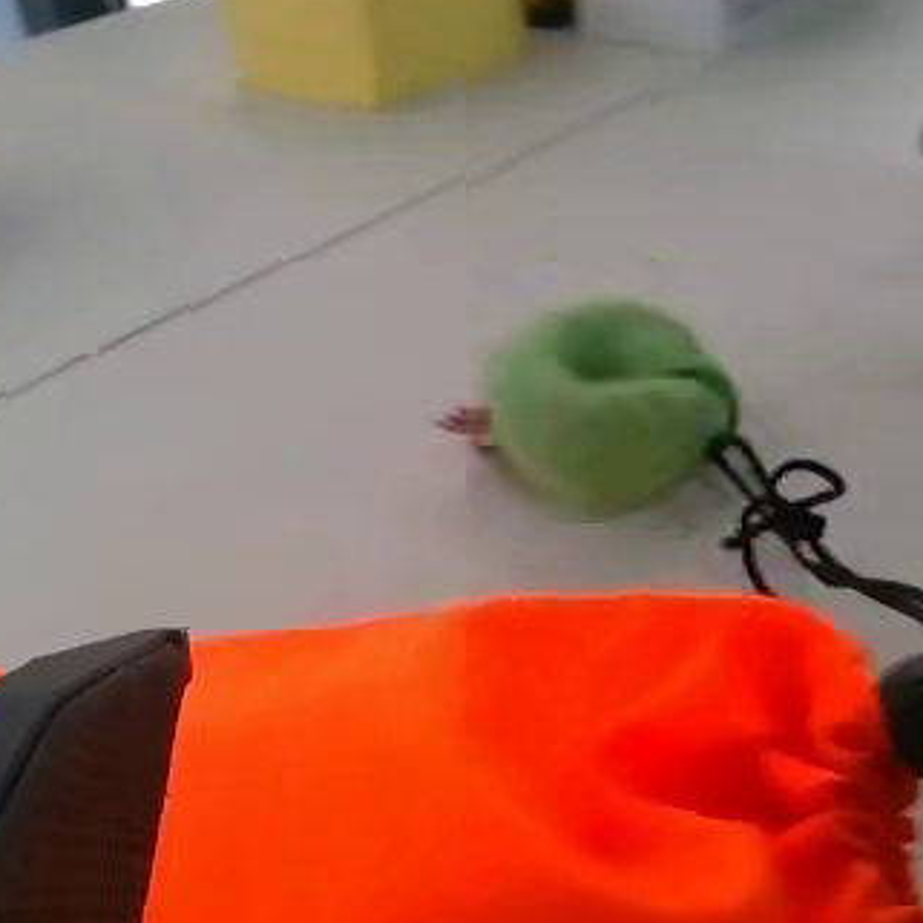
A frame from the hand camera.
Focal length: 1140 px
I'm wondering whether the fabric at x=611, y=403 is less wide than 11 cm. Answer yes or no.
Yes
